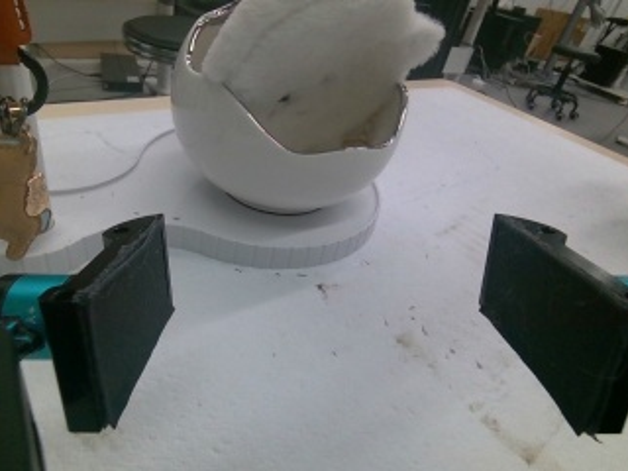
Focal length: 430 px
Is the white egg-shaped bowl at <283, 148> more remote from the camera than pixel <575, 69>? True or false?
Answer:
False.
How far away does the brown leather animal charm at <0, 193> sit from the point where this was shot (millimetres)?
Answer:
176 millimetres.
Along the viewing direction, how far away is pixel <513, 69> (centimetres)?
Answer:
364.7 centimetres.
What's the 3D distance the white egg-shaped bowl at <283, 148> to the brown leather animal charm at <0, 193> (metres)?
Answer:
0.126 metres.
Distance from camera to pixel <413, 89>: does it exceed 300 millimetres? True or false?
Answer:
True.
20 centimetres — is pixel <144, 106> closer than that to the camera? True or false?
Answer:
False.
